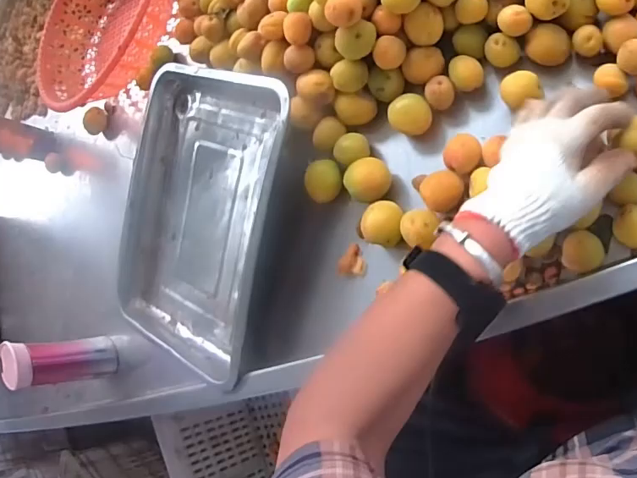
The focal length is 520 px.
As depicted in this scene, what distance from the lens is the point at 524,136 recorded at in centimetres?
37.6

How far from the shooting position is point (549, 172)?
351 millimetres

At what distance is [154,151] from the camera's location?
686mm

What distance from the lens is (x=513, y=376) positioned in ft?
2.278

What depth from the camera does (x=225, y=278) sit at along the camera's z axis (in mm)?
633

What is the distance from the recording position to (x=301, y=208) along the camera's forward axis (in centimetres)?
62.7

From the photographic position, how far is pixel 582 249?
1.374 feet

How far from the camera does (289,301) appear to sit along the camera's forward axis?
0.658m

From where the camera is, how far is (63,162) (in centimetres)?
85.4
